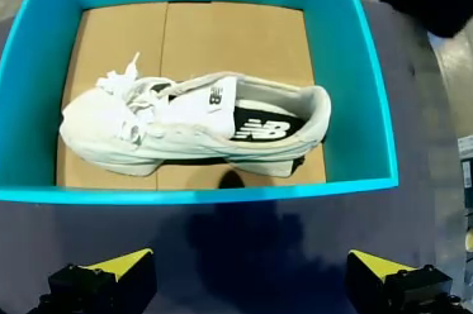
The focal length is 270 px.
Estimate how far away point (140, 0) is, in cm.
32.0
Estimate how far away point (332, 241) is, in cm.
33.1
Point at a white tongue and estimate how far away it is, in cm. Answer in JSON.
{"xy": [207, 106], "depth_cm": 21.0}
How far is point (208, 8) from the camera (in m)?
0.34
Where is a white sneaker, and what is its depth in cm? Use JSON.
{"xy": [131, 124], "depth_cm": 21.9}
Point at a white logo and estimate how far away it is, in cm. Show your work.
Pixel: (255, 131)
Endpoints: (242, 128), (286, 131)
Span in pixels = sqrt((286 - 242)^2 + (131 - 128)^2) = 44 px
Actual span: about 4.5 cm
Depth = focal length * actual span / span in pixels = 270 * 4.5 / 44 = 27.6 cm
